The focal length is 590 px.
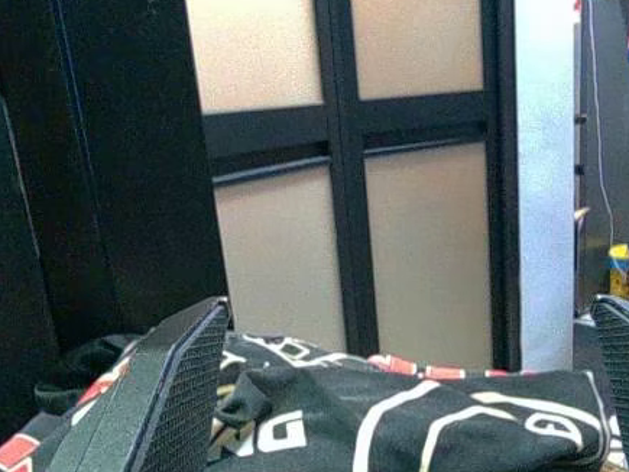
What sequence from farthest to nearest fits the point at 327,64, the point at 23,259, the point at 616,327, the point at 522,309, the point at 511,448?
the point at 522,309
the point at 327,64
the point at 23,259
the point at 511,448
the point at 616,327

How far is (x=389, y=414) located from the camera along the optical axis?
219mm

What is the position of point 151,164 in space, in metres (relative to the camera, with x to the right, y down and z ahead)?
(-0.114, -0.050, 0.415)

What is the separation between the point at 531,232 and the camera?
3.383ft

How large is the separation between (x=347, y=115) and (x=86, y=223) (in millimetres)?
536

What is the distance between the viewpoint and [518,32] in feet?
3.164

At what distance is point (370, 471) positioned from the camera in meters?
0.198

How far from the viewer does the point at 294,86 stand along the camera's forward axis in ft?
2.666

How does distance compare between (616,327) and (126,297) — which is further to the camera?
(126,297)

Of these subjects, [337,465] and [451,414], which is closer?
[337,465]

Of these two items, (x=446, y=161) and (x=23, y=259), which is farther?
(x=446, y=161)

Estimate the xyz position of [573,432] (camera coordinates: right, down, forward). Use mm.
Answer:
(112, 85, 245)

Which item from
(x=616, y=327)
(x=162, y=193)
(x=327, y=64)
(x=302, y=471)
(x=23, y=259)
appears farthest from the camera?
(x=327, y=64)

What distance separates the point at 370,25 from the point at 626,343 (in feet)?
2.737

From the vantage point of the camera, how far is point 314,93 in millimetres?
831

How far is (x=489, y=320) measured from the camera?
1047mm

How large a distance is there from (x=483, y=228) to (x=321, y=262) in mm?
329

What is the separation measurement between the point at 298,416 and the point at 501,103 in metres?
0.872

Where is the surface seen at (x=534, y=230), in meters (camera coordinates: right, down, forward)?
(0.400, -0.009, 1.036)

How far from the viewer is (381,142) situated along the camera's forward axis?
0.895 m

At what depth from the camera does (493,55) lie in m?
0.964

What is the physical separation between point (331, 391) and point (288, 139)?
622 millimetres

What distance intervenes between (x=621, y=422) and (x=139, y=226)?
0.363 metres
